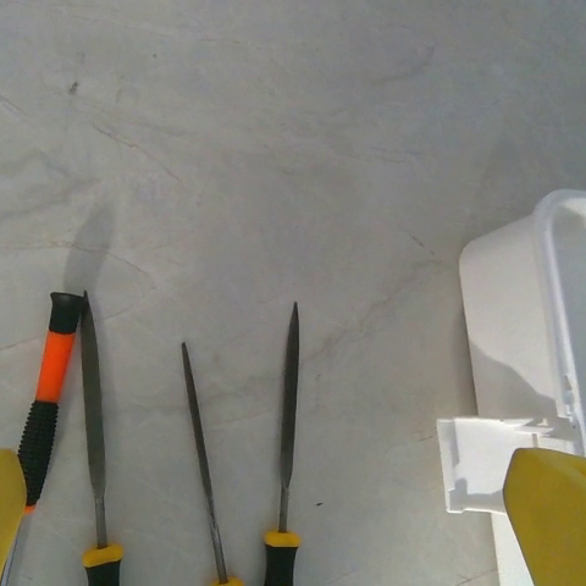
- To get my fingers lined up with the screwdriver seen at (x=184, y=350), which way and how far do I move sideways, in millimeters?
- From here, 38 mm left.
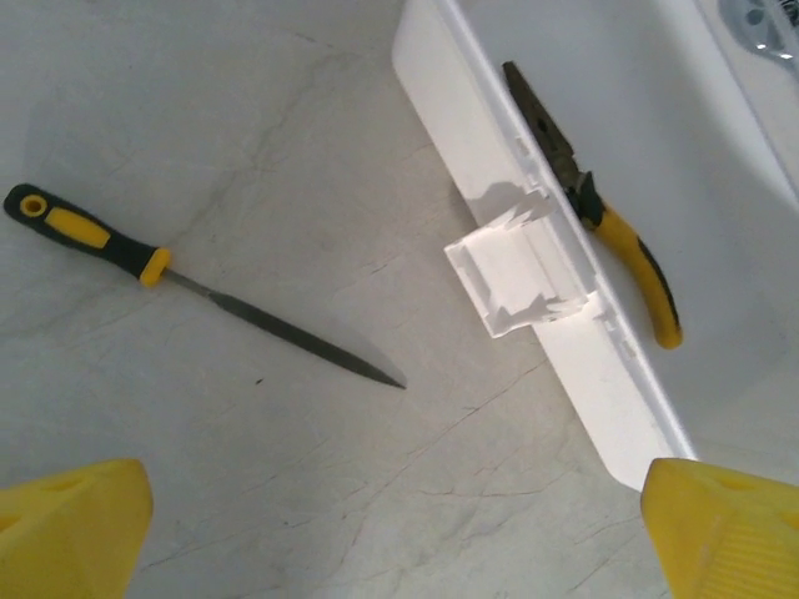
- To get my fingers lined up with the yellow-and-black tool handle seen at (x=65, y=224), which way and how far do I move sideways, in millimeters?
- From here, 125 mm left.
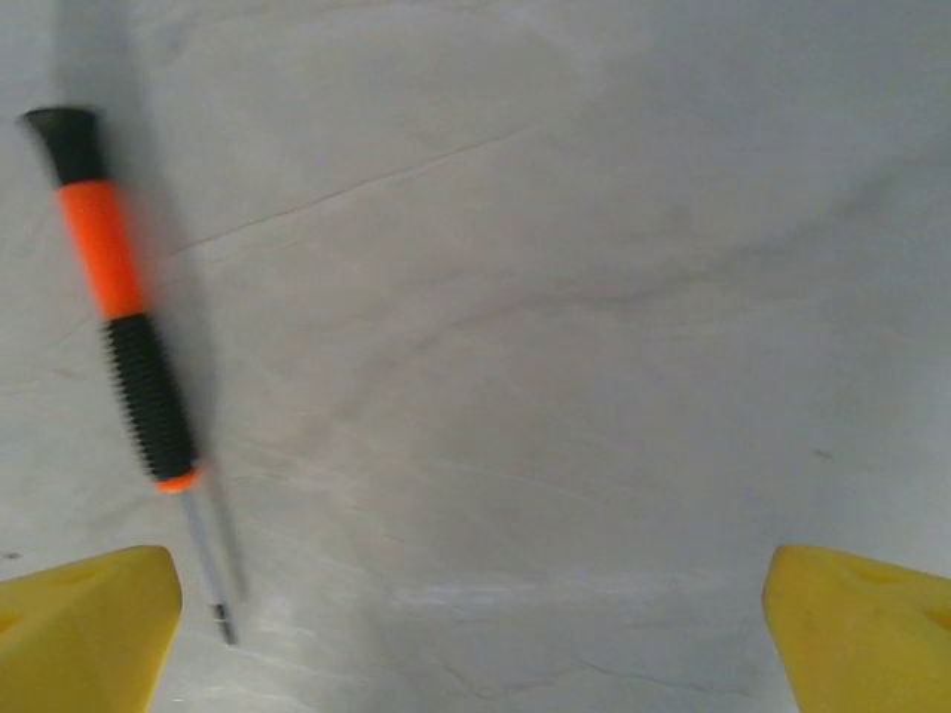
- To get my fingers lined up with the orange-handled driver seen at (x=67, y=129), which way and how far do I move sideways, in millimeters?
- From here, 95 mm left.
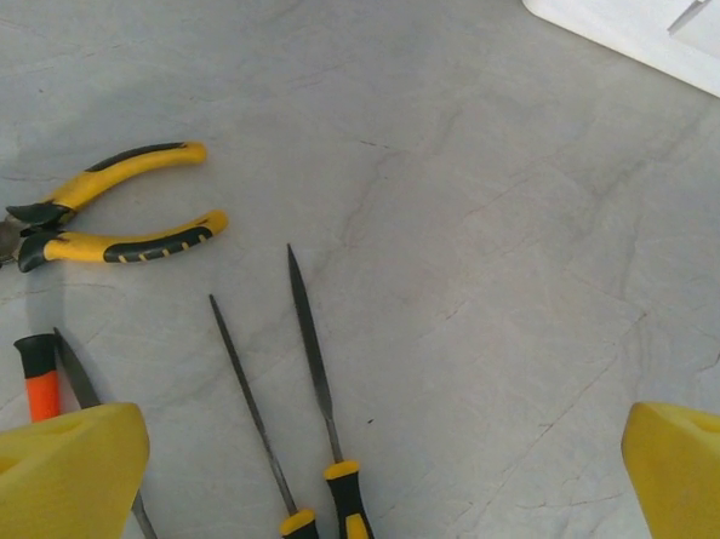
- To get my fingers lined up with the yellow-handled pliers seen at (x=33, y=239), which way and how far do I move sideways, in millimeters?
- From here, 165 mm left.
